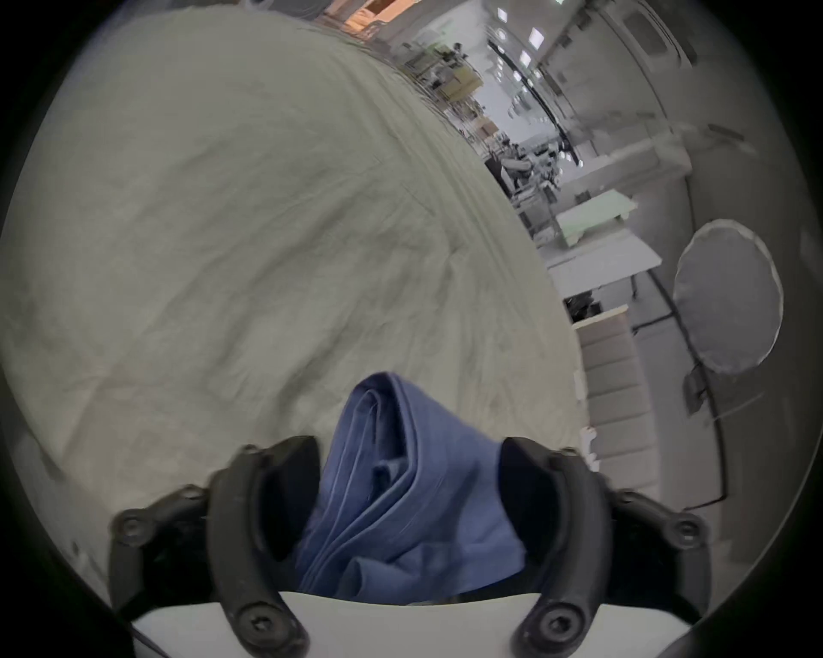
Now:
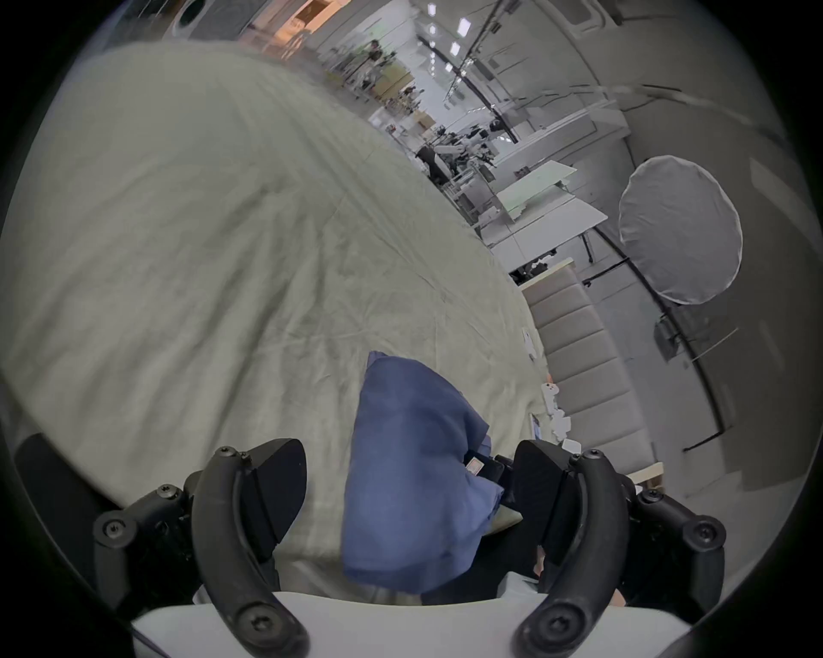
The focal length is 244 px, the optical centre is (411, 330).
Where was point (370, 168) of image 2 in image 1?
[490, 222]
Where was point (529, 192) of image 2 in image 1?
[589, 220]
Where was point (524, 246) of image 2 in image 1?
[578, 275]
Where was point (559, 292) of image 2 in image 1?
[609, 338]
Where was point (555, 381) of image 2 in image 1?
[593, 425]
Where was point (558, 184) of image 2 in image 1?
[618, 218]
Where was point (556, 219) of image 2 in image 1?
[611, 253]
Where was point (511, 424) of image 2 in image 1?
hidden
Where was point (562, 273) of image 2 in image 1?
[615, 320]
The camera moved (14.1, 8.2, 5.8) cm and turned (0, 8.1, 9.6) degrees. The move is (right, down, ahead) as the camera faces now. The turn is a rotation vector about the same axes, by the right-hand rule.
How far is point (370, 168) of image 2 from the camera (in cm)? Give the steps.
In image 1: (490, 222)
Lens distortion: too large to triangulate
Depth by eye ≈ 41.9 cm
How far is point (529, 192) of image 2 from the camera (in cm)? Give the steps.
In image 1: (589, 220)
Lens distortion: too large to triangulate
Depth by eye ≈ 335.6 cm
